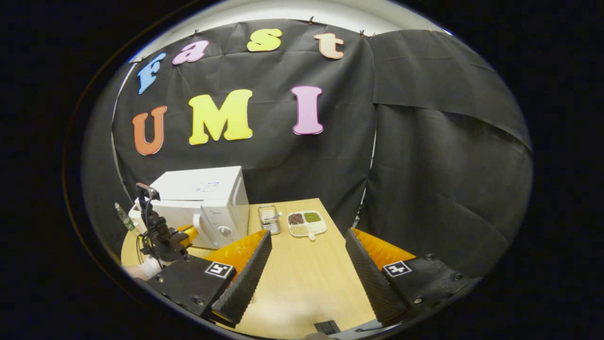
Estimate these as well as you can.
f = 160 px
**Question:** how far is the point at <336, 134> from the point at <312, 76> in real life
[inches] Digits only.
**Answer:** 16.8

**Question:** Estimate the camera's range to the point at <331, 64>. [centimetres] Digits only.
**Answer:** 68.3

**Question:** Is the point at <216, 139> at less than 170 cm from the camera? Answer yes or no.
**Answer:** yes

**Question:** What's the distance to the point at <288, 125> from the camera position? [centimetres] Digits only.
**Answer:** 76.8

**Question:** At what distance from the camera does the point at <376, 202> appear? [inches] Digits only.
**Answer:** 36.6

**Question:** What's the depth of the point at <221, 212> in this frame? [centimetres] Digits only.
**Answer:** 36.7

